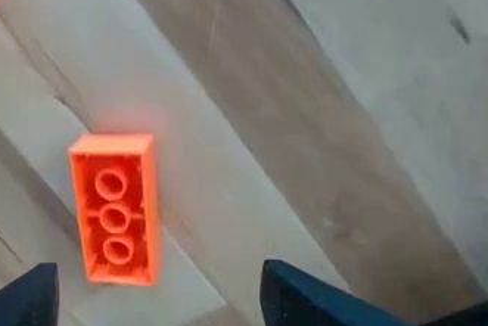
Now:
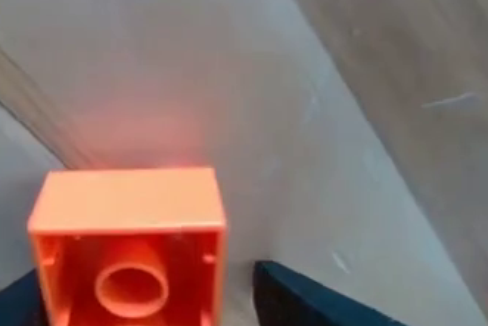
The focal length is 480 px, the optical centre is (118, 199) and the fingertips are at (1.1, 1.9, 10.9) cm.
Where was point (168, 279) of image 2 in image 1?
[125, 180]
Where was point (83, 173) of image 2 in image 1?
[96, 135]
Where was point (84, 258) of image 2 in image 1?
[90, 167]
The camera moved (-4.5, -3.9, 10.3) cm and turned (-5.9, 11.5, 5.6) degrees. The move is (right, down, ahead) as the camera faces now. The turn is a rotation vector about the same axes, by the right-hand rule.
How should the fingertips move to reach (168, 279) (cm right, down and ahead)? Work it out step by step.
In image 1: (125, 180)
Lens distortion: small
Corrected for the turn = (125, 180) rotated by (5.9, -11.5, -5.6) degrees = (23, 133)
Shift in y = 133 - 279 = -146 px
Pixels from centre = 133 - 199 = -66 px
Depth = (focal length × move down - pixels from centre × move ahead) / shift = (480 × (-3.9) - (-66) × 10.3) / (-146) = (-1872 - (-679.8)) / (-146) = -1192.2 / (-146) = 8.2 cm
Right of the camera = (x - centre x) × depth / focal length = (168 - 118) × 8.2 / 480 = 0.9 cm
Down from the camera = (y - centre y) × depth / focal length = (279 - 199) × 8.2 / 480 = 1.4 cm
Offset = (right, down, depth) - fingertips = (0.9, 1.4, 8.2) - (1.1, 1.9, 10.9) = (-0.2, -0.5, -2.7) cm
Is that point where the fingertips would close? maybe
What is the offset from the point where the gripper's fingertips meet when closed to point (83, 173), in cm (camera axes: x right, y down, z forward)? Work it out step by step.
In image 1: (96, 135)
Lens distortion: small
Corrected for the turn = (96, 135) rotated by (5.9, -11.5, -5.6) degrees = (-13, 88)
Shift in x = -13 - 83 = -96 px
Pixels from centre = -13 - 118 = -131 px
Depth = (focal length × move right - pixels from centre × move ahead) / shift = (480 × (-4.5) - (-131) × 10.3) / (-96) = (-2160 - (-1349.3)) / (-96) = -810.7 / (-96) = 8.4 cm
Right of the camera = (x - centre x) × depth / focal length = (83 - 118) × 8.4 / 480 = -0.6 cm
Down from the camera = (y - centre y) × depth / focal length = (173 - 199) × 8.4 / 480 = -0.5 cm
Offset = (right, down, depth) - fingertips = (-0.6, -0.5, 8.4) - (1.1, 1.9, 10.9) = (-1.7, -2.4, -2.5) cm
Is that point where the fingertips would close? no
